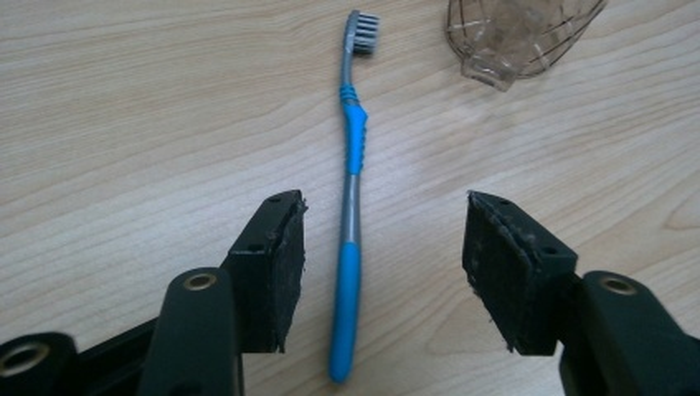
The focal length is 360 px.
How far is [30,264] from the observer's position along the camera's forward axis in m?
0.14

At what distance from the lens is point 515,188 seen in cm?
16.8

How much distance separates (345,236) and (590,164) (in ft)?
0.42

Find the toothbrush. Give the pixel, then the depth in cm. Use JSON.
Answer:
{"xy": [352, 205], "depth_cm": 14.8}

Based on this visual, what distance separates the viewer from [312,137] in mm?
172

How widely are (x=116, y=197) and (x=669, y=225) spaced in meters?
0.25

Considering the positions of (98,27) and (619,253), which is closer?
(619,253)

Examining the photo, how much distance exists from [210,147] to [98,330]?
0.09m

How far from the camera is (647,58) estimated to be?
211 mm

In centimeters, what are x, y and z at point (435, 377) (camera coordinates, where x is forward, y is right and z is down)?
(13.1, 3.1, 6.6)

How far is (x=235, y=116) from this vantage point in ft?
0.57

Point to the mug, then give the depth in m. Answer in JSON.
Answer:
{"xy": [520, 38], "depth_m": 0.148}

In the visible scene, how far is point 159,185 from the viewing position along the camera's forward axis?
0.16 metres

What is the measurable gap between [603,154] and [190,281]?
19.7cm

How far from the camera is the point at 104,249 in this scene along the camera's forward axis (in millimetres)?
142

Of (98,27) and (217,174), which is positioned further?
(98,27)

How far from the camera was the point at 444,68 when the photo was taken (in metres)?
0.20

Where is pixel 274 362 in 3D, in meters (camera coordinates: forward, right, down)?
(0.130, -0.027, 0.060)
